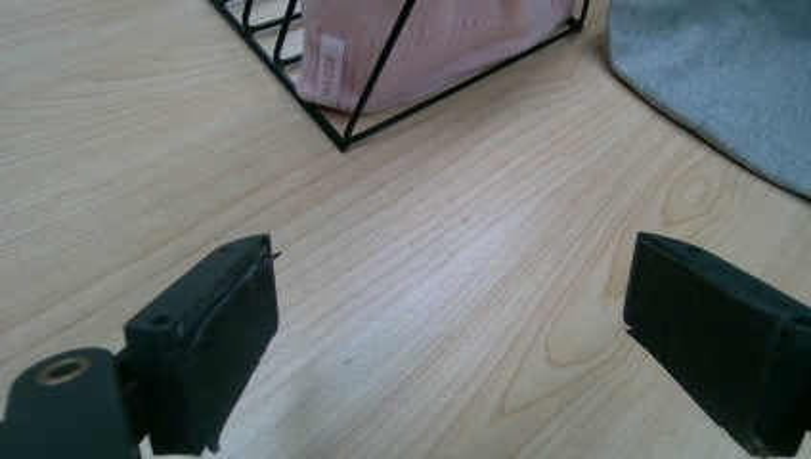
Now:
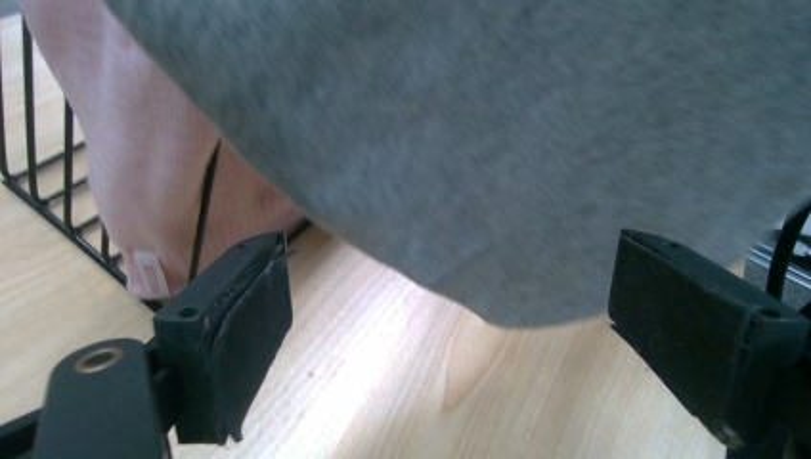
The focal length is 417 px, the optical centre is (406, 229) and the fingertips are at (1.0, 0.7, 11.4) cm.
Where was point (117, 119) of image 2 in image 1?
out of view
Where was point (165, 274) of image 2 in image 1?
[343, 71]
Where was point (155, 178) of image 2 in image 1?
out of view
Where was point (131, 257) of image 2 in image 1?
[316, 42]
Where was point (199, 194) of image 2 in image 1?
out of view
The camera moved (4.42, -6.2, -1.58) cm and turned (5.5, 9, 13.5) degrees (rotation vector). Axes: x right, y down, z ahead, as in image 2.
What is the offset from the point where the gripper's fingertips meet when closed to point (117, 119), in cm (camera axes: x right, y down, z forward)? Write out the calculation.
In image 1: out of view, so can't triangulate
Depth ≈ 14.1 cm
Right of the camera ≈ -9.9 cm
Down from the camera ≈ -3.8 cm
From the fingertips = (right, down, depth) − fingertips = (-9.9, -3.8, 14.1) − (1.0, 0.7, 11.4) = (-10.9, -4.5, 2.7) cm
Between the fingers? no
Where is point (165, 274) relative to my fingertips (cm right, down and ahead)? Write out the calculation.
In image 1: (343, 71)
Lens distortion: small
Without the rotation = (343, 71) rotated by (-5.5, -9, -13.5) degrees = (246, 136)
Disparity in y = 136 − 274 = -138 px
Pixels from centre = 136 − 229 = -93 px
Depth = (focal length × move down − pixels from centre × move ahead) / disparity = (417 × (-6.2) − (-93) × (-1.58)) / (-138) = (-2585.4 − 146.94) / (-138) = -2732.34 / (-138) = 19.8 cm
Right of the camera = (x − centre x) × depth / focal length = (165 − 406) × 19.8 / 417 = -11.4 cm
Down from the camera = (y − centre y) × depth / focal length = (274 − 229) × 19.8 / 417 = 2.1 cm
From the fingertips = (right, down, depth) − fingertips = (-11.4, 2.1, 19.8) − (1.0, 0.7, 11.4) = (-12.4, 1.4, 8.4) cm
Between the fingers? no
